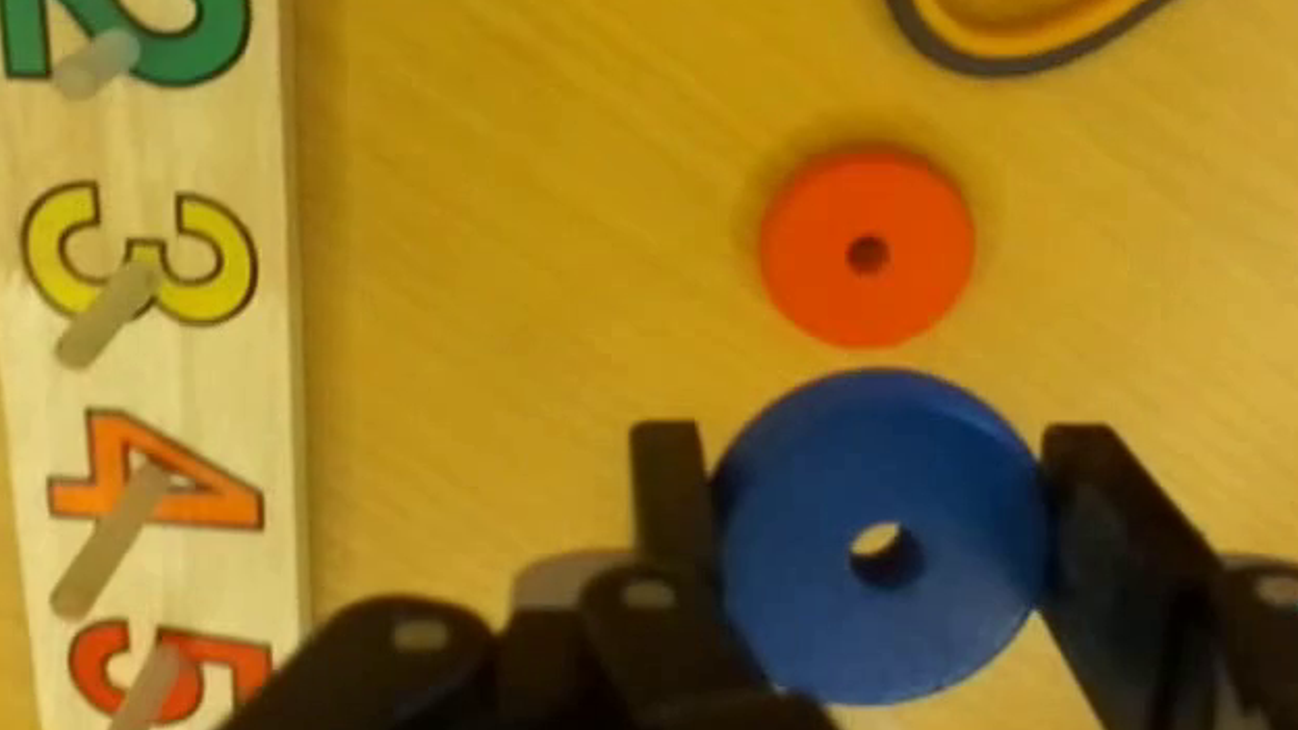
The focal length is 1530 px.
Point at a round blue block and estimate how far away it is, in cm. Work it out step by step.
Position in the image: (876, 452)
Edge pixels: (870, 372), (895, 701)
Span in the image = √((895 - 870)² + (701 - 372)²) = 330 px
True span ≈ 3.5 cm
Depth = focal length × true span / span in the image = 1530 × 3.5 / 330 = 16.2 cm
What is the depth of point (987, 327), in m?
0.279
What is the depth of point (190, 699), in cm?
30.3
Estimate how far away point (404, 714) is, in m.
0.109
